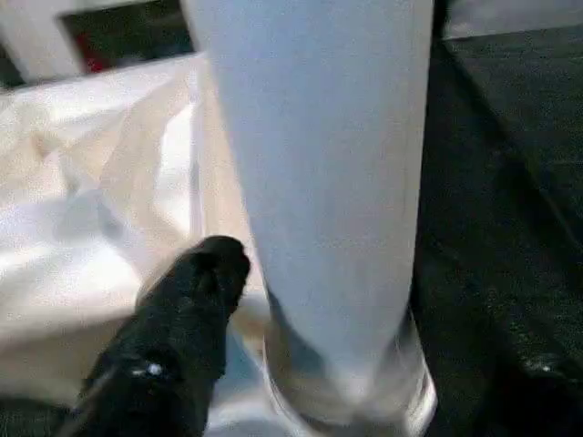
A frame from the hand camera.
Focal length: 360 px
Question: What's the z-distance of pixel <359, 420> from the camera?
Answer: 101 millimetres

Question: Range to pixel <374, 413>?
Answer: 100 millimetres

